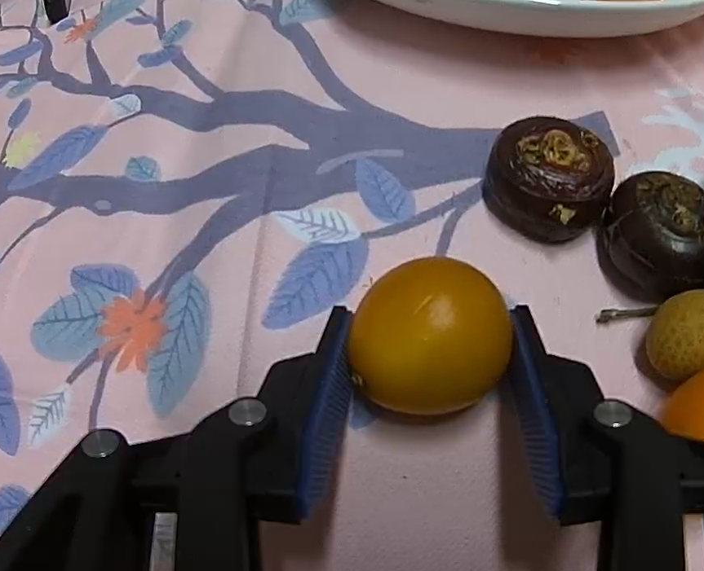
From the camera, point (191, 136) is more distant than point (703, 424) by 10.0 centimetres.
The range from the camera to the round orange fruit at (429, 335) is 10.2 centimetres.
Comparing point (85, 31) and point (97, 455), the smaller distance from the camera belongs to point (97, 455).
Along the camera's viewing axis, point (484, 383) is 10.6 centimetres out.
The depth of point (84, 195) is 18.0 centimetres.
